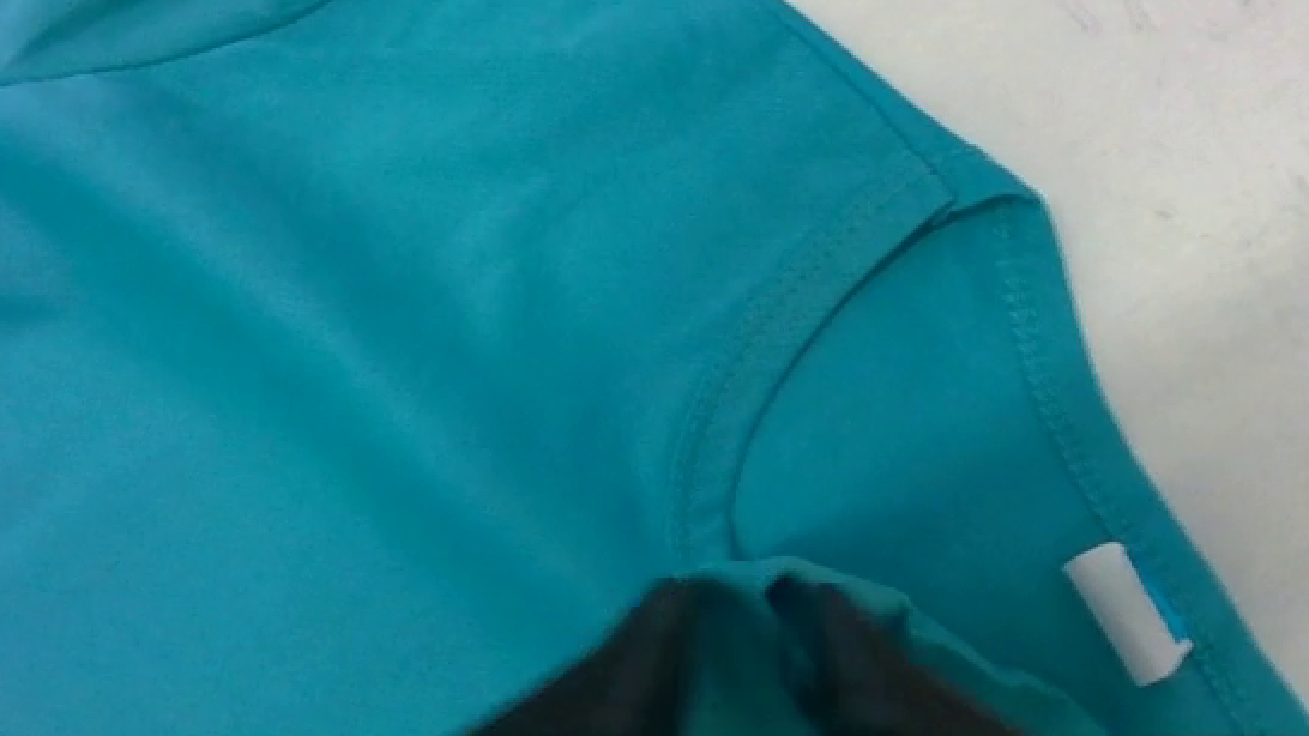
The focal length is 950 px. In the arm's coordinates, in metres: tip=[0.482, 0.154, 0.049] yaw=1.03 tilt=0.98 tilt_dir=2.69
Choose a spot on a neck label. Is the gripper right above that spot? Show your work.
Neck label: pixel (1123, 612)
Going straight down, the gripper lands at: (753, 585)
Error right in the image ≈ 0.071 m
Error up in the image ≈ -0.005 m
Image right, in the arm's axes = (cos(yaw), sin(yaw)) = (cos(1.03), sin(1.03)) = (0.515, 0.857)
Image up, in the arm's axes = (-sin(yaw), cos(yaw)) = (-0.857, 0.515)
Move = error right × image right + error up × image up = 0.071 × (0.515, 0.857) + (-0.005) × (-0.857, 0.515) = (0.041, 0.058) m
Target = tip + move = (0.482, 0.154) + (0.041, 0.058) = (0.523, 0.212) m
Length of the move = √(0.041² + 0.058²) = 0.071 m
Lined up (within 0.02 m)? 0.071 ≥ 0.02, so no
